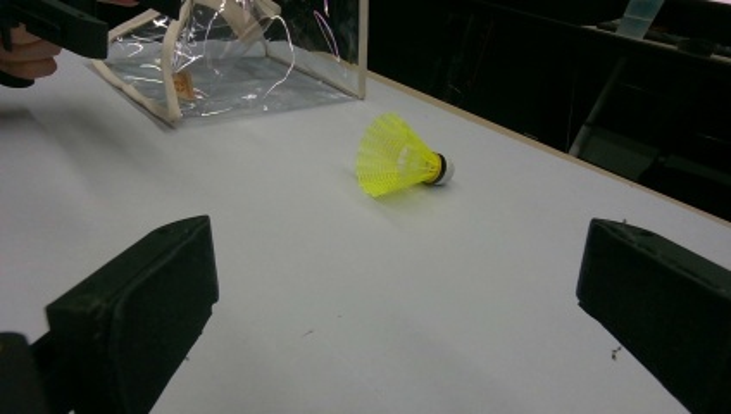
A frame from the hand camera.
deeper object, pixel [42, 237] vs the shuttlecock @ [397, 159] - the shuttlecock @ [397, 159]
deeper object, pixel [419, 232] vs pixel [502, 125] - pixel [502, 125]
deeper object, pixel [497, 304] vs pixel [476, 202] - pixel [476, 202]
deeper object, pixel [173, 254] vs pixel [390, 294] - pixel [390, 294]
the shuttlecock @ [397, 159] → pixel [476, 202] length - 84 mm
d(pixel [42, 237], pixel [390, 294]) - 196 mm
